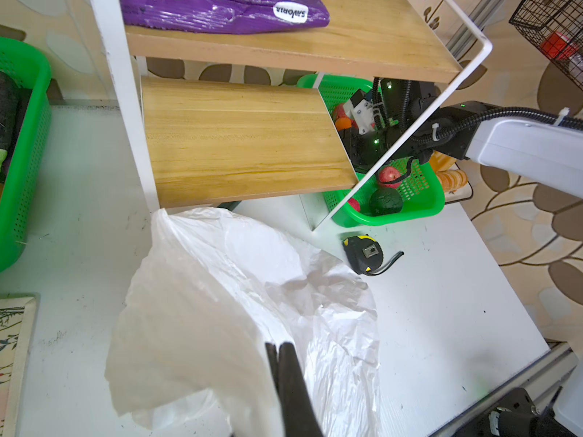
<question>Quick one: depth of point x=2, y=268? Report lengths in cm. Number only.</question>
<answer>31.1</answer>
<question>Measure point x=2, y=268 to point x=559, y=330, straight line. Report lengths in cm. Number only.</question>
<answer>109.1</answer>
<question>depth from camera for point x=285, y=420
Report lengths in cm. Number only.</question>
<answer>6.1</answer>
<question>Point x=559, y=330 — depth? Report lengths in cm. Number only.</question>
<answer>61.5</answer>
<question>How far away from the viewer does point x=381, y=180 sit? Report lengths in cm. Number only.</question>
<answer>59.2</answer>
